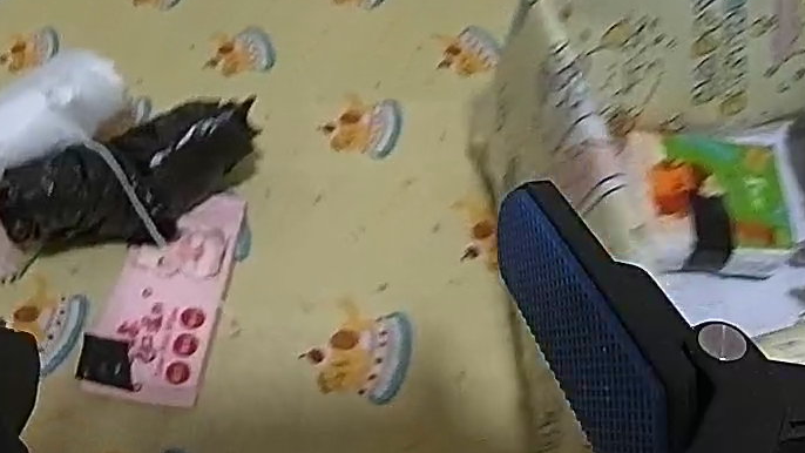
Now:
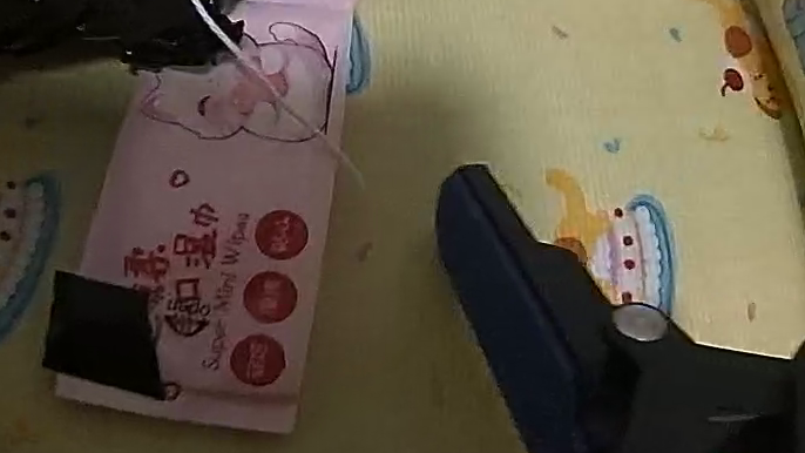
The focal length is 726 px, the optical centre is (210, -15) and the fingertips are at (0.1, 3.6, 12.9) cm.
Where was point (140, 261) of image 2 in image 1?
[125, 328]
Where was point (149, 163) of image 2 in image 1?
[132, 286]
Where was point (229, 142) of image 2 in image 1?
[171, 277]
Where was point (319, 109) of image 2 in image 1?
[217, 264]
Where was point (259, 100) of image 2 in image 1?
[188, 259]
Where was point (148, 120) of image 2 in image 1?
[133, 267]
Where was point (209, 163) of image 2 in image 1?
[161, 286]
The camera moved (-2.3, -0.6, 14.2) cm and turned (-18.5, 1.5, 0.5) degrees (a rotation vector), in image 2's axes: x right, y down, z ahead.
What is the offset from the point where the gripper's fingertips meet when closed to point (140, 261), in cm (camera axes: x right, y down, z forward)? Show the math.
Match in image 1: (125, 328)
Lens distortion: too large to triangulate
Estimated depth ~ 11.4 cm
Right of the camera ~ -1.2 cm
Down from the camera ~ 4.6 cm
From the fingertips = (right, down, depth) - fingertips = (-1.2, 4.6, 11.4) - (0.1, 3.6, 12.9) = (-1.3, 1.0, -1.5) cm
Would the fingertips close on that exact spot? yes
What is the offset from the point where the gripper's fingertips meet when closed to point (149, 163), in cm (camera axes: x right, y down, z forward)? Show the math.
Match in image 1: (132, 286)
Lens distortion: too large to triangulate
Estimated depth ~ 12.4 cm
Right of the camera = (x - centre x) * depth / focal length = (149 - 210) * 12.4 / 726 = -1.0 cm
Down from the camera = (y - centre y) * depth / focal length = (163 - (-15)) * 12.4 / 726 = 3.0 cm
From the fingertips = (right, down, depth) - fingertips = (-1.0, 3.0, 12.4) - (0.1, 3.6, 12.9) = (-1.1, -0.6, -0.5) cm
Would the fingertips close on that exact spot? yes
